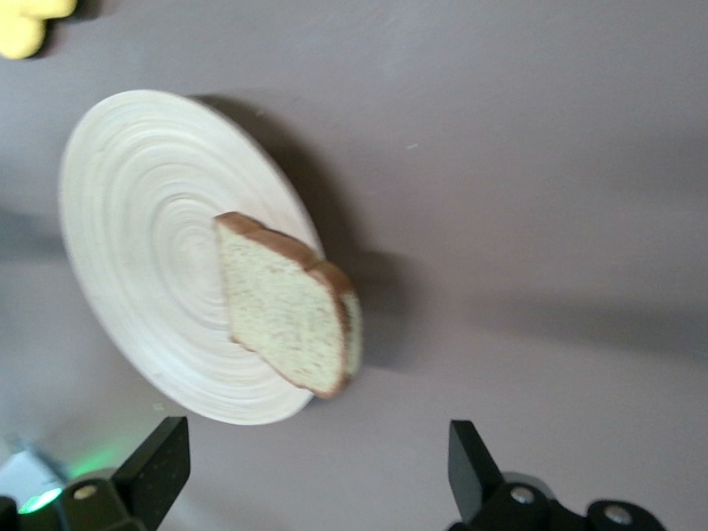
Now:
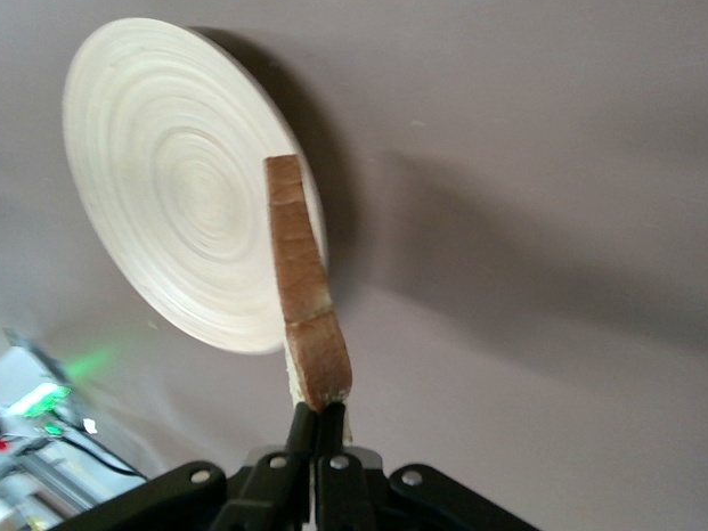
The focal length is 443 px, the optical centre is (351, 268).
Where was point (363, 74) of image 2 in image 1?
[353, 103]
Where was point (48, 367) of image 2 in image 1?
[52, 471]
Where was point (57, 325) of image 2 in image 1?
[64, 421]
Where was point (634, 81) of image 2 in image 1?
[639, 57]
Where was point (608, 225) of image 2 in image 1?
[641, 216]
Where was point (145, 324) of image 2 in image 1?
[153, 406]
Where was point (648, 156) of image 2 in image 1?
[671, 133]
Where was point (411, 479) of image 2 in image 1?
on the gripper
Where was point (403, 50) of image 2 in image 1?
[390, 71]
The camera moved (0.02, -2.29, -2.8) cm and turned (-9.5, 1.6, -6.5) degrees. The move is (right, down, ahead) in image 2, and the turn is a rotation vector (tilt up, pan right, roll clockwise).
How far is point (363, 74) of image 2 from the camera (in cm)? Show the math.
Match in image 1: (353, 103)
Lens distortion: small
With the camera's turn undone = (353, 103) rotated by (9.5, -1.6, 6.5) degrees = (365, 14)
Parallax in y = 14 - 74 = -60 px
Pixels from centre = 14 - 268 = -254 px
Depth = (focal length * move down - pixels from centre * move ahead) / parallax = (443 * (-2.29) - (-254) * (-2.8)) / (-60) = (-1014.47 - 711.2) / (-60) = -1725.67 / (-60) = 28.8 cm
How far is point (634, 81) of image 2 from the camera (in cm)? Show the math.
Match in image 1: (639, 57)
Lens distortion: small
With the camera's turn undone = (639, 57) rotated by (9.5, -1.6, 6.5) degrees = (675, 1)
Parallax in y = 1 - 81 = -80 px
Pixels from centre = 1 - 268 = -267 px
Depth = (focal length * move down - pixels from centre * move ahead) / parallax = (443 * (-2.29) - (-267) * (-2.8)) / (-80) = (-1014.47 - 747.6) / (-80) = -1762.07 / (-80) = 22.0 cm
